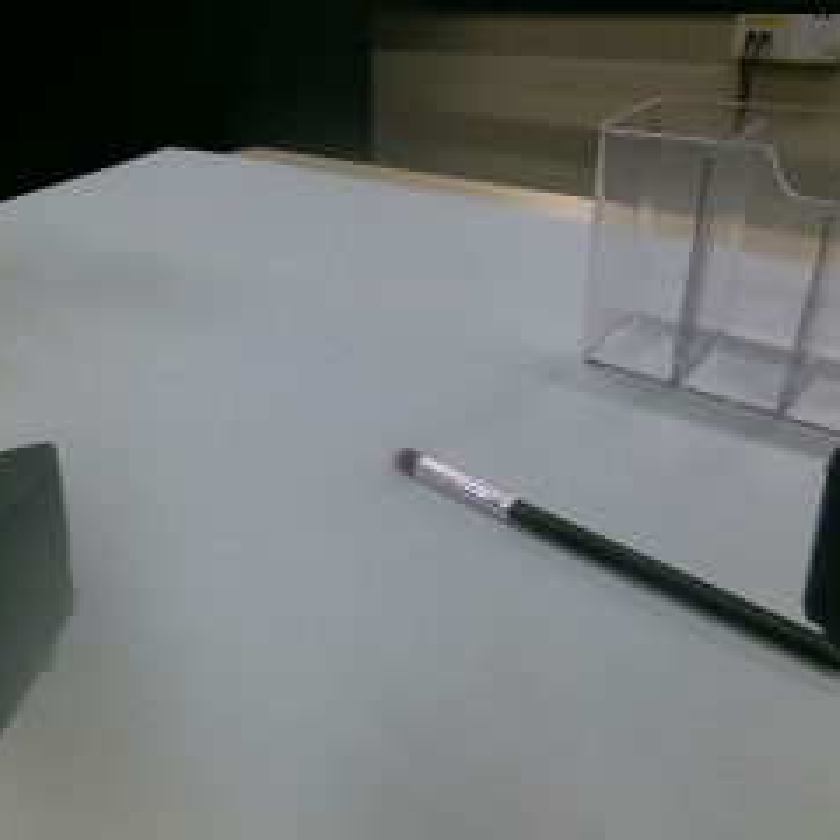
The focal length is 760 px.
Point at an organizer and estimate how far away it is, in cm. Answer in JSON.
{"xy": [796, 222], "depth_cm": 25.2}
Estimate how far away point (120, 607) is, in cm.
23.4
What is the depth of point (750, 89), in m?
1.335
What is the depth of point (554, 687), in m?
0.199
